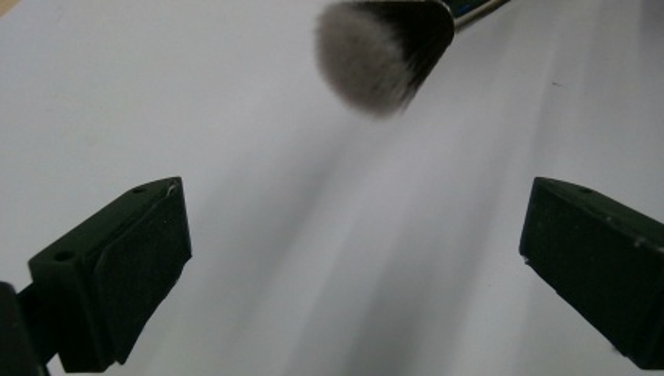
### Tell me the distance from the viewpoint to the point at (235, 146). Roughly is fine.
around 8 inches

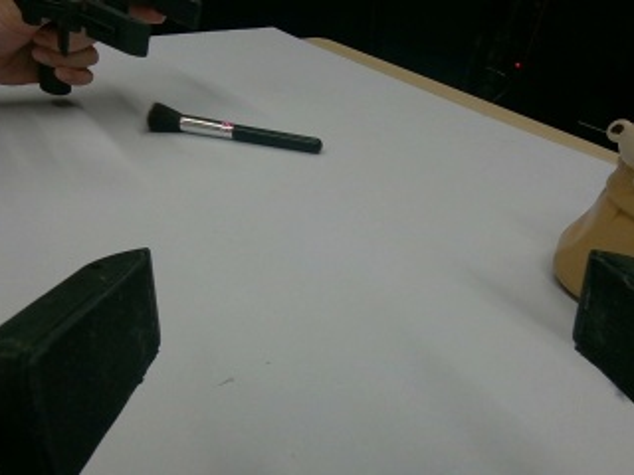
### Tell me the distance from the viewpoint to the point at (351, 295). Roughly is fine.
around 9 inches

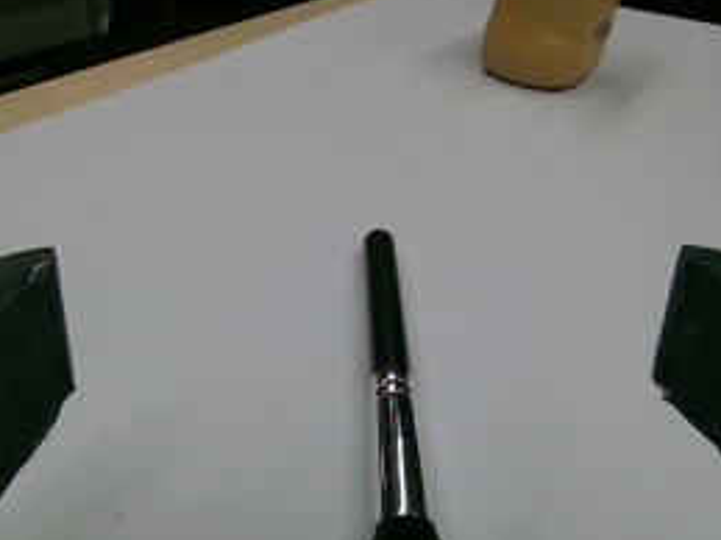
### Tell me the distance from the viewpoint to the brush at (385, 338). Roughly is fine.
around 7 inches

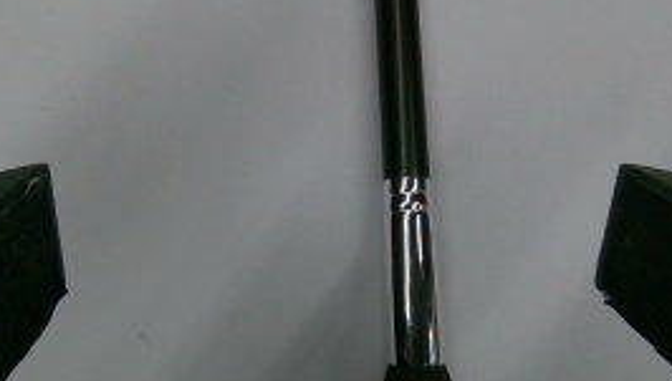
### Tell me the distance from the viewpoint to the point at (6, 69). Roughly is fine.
around 6 inches

